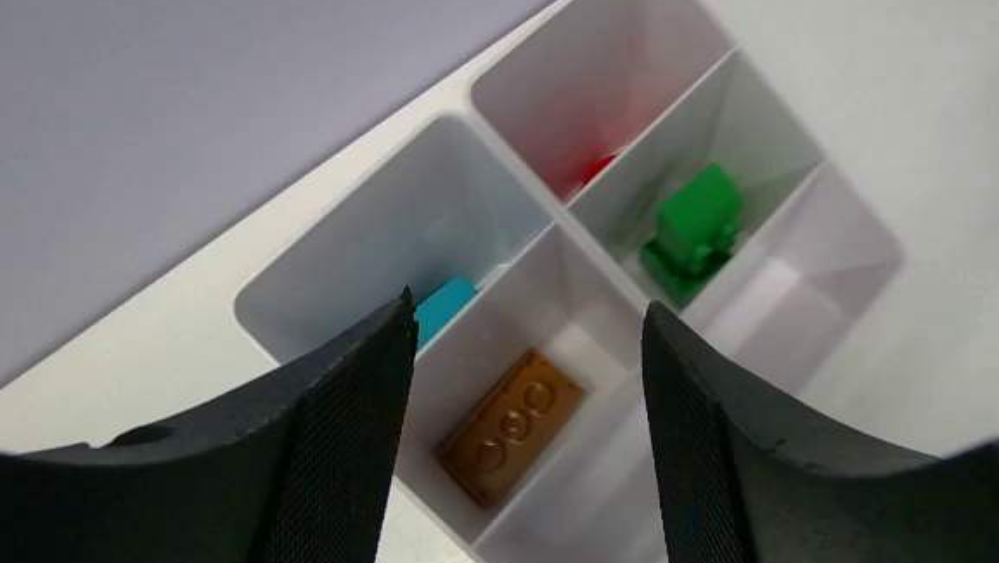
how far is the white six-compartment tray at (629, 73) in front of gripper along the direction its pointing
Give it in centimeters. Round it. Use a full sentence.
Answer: The forward offset of the white six-compartment tray at (629, 73) from the gripper's fingertips along the approach axis is 17 cm.
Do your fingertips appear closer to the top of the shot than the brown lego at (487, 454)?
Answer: Yes.
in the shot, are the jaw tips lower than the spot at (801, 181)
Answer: Yes.
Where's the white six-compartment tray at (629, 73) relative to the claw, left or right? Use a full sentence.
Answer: In the photo, the white six-compartment tray at (629, 73) is found to the right of the gripper.
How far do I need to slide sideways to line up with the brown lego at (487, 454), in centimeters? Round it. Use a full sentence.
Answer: With respect to the gripper tips, the lateral displacement of the brown lego at (487, 454) is 2 cm to the left.
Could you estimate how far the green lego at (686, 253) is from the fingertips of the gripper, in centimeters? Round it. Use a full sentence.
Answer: The green lego at (686, 253) sits 15 cm from the gripper's fingertips.
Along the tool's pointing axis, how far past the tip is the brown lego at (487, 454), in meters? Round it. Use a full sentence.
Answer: Along where the gripper points, the separation between its tips and the brown lego at (487, 454) is 0.03 m.
